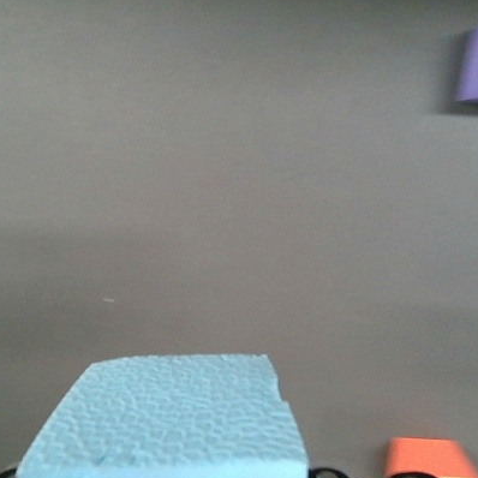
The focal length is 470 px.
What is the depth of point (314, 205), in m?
0.447
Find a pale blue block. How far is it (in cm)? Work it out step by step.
Location: (167, 442)
Edge pixels: (30, 447), (303, 447)
Apparent size = 303 - 30 = 273 px
True size ≈ 5.9 cm
Depth = focal length · true size / apparent size = 470 · 5.9 / 273 = 10.2 cm
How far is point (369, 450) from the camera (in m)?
0.522
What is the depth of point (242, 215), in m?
0.455
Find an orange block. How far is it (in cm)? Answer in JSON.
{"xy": [442, 459], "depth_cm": 48.2}
